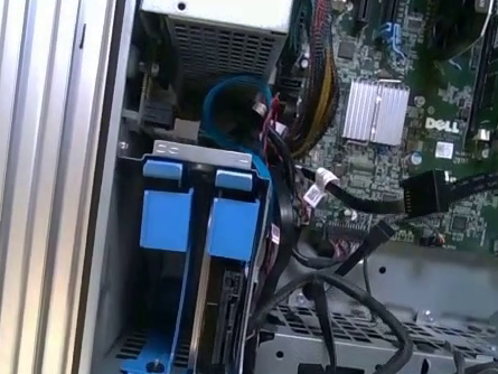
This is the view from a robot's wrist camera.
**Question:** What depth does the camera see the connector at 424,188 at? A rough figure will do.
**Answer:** 14 centimeters

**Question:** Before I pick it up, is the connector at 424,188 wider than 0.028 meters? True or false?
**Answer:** false

